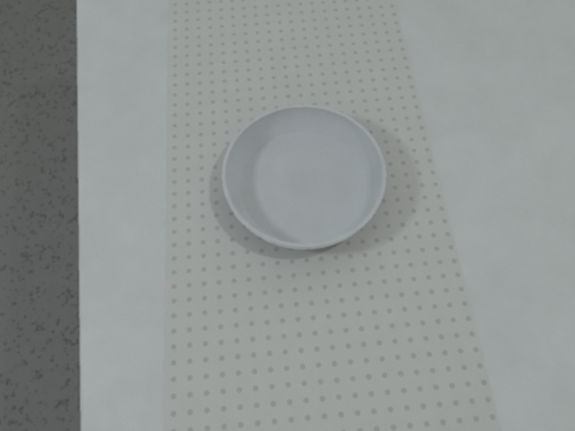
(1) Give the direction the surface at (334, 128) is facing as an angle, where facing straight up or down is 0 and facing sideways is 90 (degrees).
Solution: 58
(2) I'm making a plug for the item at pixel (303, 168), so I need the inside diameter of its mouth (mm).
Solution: 121
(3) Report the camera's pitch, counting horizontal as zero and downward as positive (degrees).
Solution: 64
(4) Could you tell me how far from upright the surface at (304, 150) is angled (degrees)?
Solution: 90
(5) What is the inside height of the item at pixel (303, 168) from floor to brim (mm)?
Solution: 21
